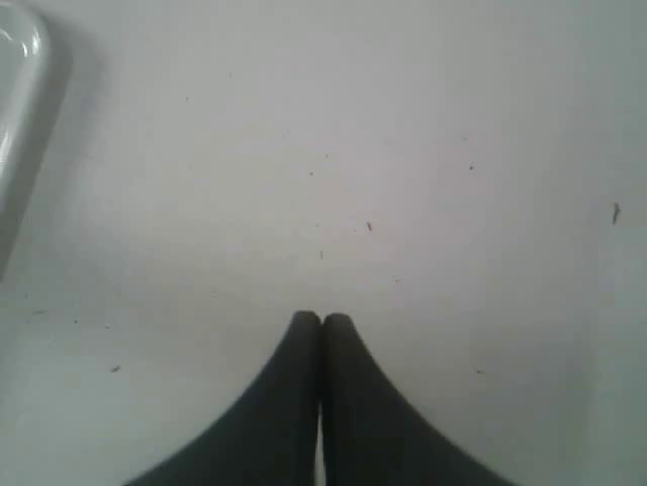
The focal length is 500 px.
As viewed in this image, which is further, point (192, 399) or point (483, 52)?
point (483, 52)

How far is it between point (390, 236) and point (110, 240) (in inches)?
6.41

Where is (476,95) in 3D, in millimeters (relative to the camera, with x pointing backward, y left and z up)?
(-321, -99, 80)

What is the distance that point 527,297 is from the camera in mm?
313

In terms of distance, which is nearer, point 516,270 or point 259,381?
point 259,381

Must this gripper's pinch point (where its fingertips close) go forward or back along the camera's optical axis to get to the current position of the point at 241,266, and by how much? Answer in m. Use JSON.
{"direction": "forward", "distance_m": 0.171}

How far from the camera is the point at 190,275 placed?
28.7 centimetres

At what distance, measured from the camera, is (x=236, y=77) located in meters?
0.30

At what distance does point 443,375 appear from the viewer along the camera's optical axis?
30.0 centimetres

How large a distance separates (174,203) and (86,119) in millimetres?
68

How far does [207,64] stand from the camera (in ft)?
0.98

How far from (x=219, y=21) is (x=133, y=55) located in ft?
0.18

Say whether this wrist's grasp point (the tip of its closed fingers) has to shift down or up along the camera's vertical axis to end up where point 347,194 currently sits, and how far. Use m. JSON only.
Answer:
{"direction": "up", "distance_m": 0.047}

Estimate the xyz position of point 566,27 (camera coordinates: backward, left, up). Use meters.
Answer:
(-0.334, -0.162, 0.128)

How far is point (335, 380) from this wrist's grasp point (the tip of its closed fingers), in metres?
0.03

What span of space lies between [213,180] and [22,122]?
0.356 feet

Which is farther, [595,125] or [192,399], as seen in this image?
[595,125]

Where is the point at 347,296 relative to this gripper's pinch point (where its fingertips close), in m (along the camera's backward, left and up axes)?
(-0.177, -0.016, -0.013)

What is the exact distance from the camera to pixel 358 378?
0.09 metres

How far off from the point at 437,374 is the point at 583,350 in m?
0.10

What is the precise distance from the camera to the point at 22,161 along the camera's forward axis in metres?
0.28

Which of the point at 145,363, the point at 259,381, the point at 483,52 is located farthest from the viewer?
the point at 483,52

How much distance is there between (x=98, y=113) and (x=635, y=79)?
0.34 metres

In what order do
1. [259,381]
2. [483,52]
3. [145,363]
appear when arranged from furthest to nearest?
[483,52] → [145,363] → [259,381]

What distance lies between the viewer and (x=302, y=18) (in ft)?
1.02

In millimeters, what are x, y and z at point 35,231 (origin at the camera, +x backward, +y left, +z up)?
(-278, 158, -6)

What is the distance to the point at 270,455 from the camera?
6.4cm
